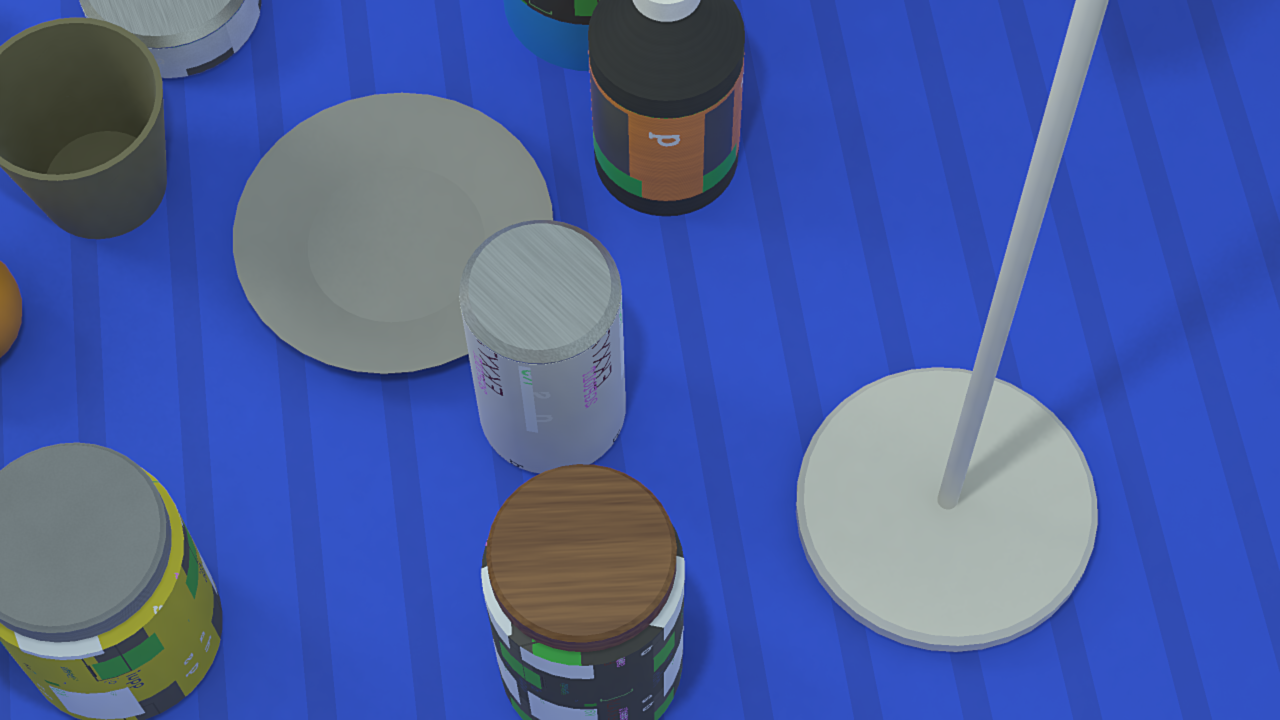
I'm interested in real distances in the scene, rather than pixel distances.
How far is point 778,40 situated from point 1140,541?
11.99 inches

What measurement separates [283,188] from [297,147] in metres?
0.022

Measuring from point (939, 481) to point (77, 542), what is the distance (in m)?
0.369

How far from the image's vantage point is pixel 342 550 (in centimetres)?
101.4

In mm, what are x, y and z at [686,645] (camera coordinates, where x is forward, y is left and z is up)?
(993, -20, -123)

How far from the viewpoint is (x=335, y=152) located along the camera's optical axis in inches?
42.93

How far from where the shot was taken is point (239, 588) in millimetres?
1007

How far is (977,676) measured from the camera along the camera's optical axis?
38.81 inches

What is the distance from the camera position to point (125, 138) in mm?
1103

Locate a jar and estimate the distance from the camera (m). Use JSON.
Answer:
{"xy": [102, 585], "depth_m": 0.885}

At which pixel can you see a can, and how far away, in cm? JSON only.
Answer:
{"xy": [545, 344], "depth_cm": 92.1}

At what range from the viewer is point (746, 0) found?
1.139 metres

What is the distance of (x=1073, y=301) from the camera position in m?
1.064

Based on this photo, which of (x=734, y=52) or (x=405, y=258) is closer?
(x=734, y=52)

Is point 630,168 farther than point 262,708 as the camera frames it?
Yes

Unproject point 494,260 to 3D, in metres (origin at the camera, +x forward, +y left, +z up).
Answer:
(0.938, 0.059, 0.041)

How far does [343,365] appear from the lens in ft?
3.392

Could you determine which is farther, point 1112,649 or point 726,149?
point 726,149

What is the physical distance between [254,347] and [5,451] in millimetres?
120
